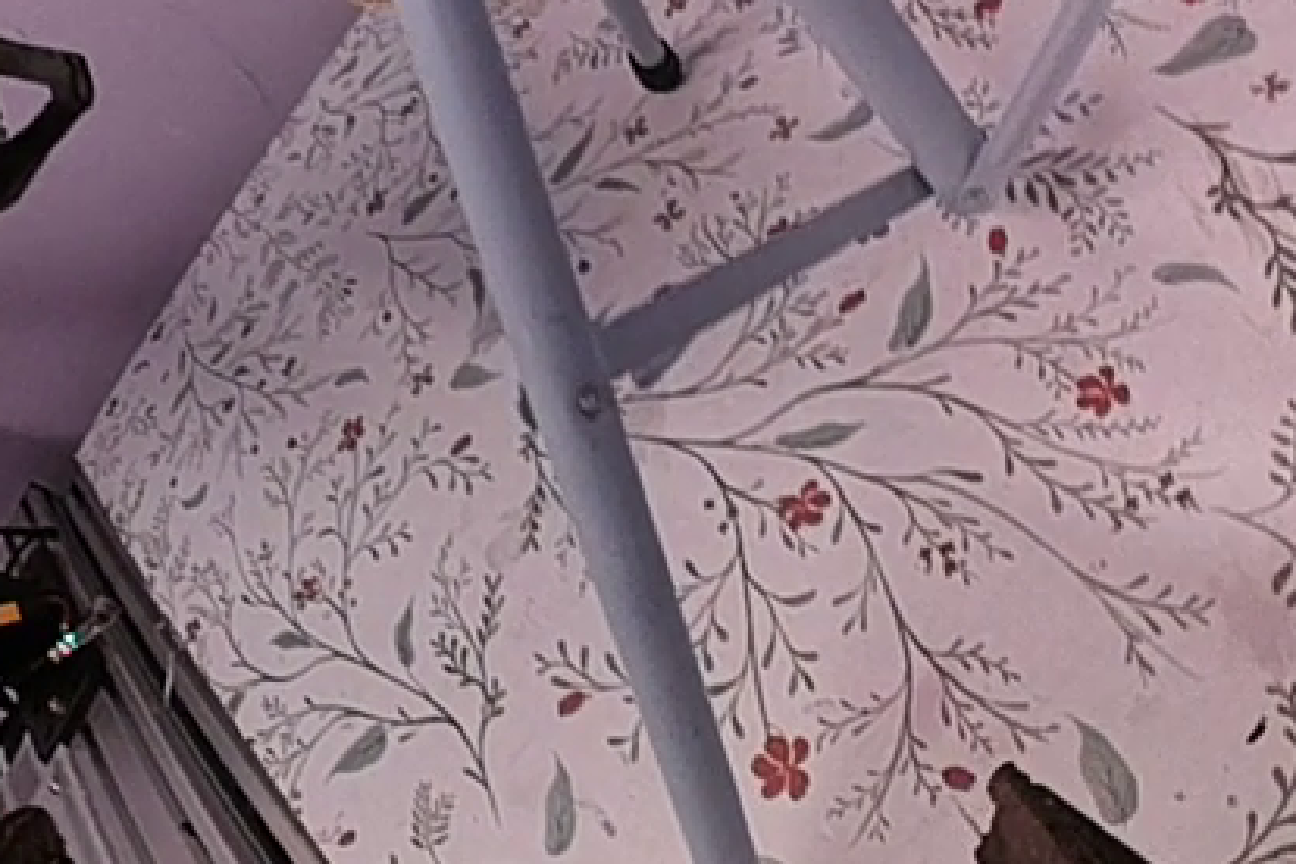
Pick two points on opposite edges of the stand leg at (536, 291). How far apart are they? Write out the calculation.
True span ~ 1.2 cm
Opposite edges: (500, 304), (574, 279)
Span in pixels = sqrt((574 - 500)**2 + (304 - 279)**2) = 78 px
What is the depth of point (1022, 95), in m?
0.226
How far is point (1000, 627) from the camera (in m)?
0.226
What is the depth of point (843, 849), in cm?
22.3
